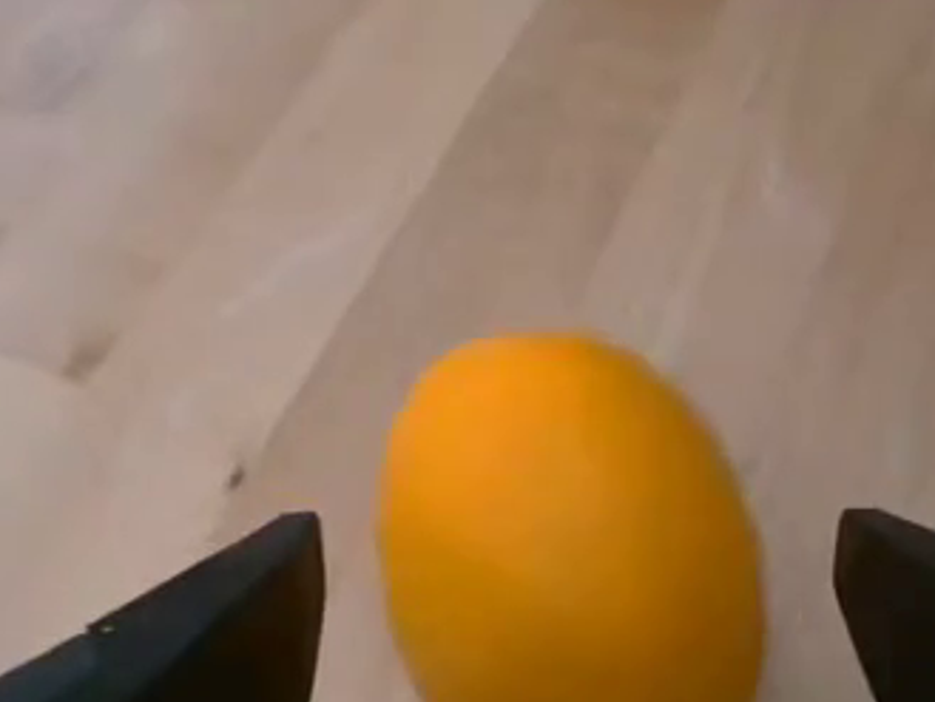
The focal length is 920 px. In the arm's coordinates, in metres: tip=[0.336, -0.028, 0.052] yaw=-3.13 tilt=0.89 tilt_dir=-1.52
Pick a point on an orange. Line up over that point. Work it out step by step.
Orange: pixel (569, 541)
Where the gripper would land: (573, 589)
Offset right in the picture ≈ -0.001 m
Offset up in the picture ≈ 0.006 m
Picture right, in the arm's axes = (cos(yaw), sin(yaw)) = (cos(-3.13), sin(-3.13)) = (-1.000, -0.012)
Picture up, in the arm's axes = (-sin(yaw), cos(yaw)) = (0.012, -1.000)
Move = offset right × picture right + offset up × picture up = -0.001 × (-1.000, -0.012) + 0.006 × (0.012, -1.000) = (0.001, -0.006) m
Target = tip + move = (0.336, -0.028) + (0.001, -0.006) = (0.337, -0.034) m
Length of the move = √(0.001² + (-0.006)²) = 0.006 m
Lined up already (within 0.02 m)? 0.006 < 0.02, so yes
